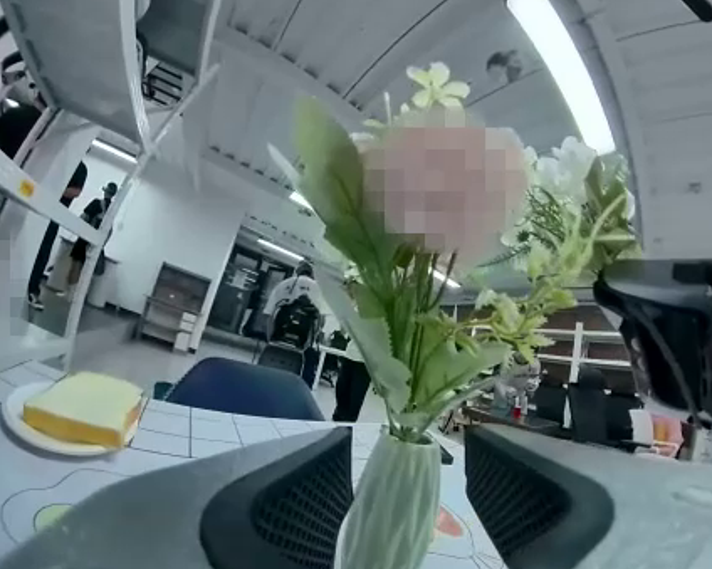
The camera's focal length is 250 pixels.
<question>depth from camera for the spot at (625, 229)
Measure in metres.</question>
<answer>0.143</answer>
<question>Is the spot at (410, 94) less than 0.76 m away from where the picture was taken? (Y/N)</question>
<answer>N</answer>
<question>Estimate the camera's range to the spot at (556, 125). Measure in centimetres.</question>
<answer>147.6</answer>
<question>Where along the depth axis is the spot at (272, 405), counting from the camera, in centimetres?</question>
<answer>56.4</answer>
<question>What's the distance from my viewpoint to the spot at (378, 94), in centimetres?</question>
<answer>197.3</answer>
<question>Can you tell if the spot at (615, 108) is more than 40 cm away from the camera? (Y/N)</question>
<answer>Y</answer>
